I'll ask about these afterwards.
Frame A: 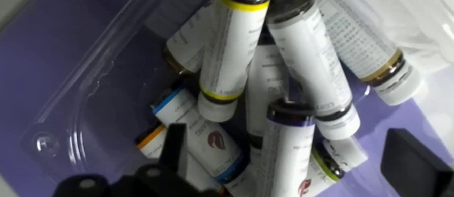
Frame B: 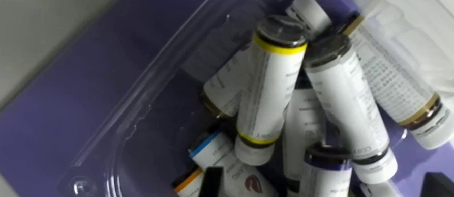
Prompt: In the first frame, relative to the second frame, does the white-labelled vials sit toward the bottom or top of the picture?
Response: top

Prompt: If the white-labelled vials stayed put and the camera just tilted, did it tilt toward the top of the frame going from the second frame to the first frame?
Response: no

